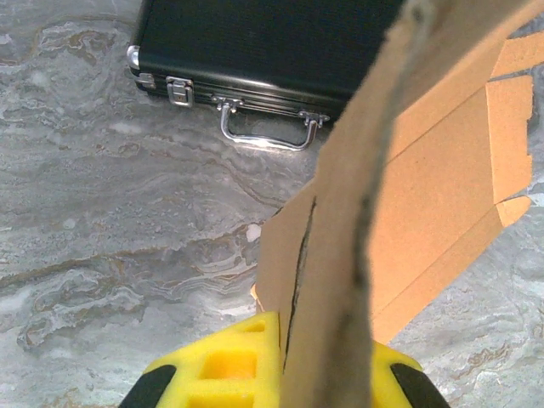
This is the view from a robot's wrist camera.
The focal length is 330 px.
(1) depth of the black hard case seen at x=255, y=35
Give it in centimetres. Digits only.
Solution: 34.4
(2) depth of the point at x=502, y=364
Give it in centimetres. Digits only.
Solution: 34.1
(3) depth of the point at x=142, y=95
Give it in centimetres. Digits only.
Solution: 37.3
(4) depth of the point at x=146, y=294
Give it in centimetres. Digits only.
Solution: 30.9
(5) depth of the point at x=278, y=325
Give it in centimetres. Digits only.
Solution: 7.9
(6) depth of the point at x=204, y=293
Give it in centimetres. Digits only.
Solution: 31.8
